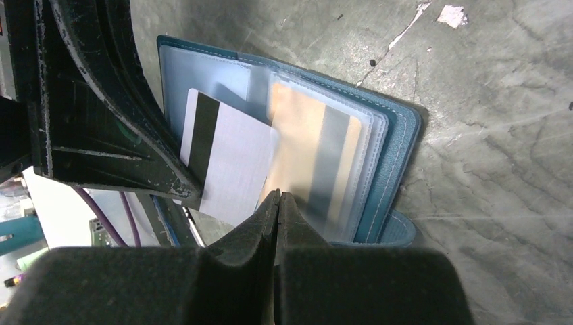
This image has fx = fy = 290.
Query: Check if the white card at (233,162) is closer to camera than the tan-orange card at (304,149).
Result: No
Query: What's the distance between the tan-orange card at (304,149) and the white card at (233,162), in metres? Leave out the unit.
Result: 0.051
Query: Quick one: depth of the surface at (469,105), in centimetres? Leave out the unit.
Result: 9.1
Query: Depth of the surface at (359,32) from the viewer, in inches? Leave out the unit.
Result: 4.4
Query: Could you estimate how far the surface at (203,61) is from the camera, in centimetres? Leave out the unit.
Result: 16.2
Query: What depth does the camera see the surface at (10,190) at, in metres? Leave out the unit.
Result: 2.295
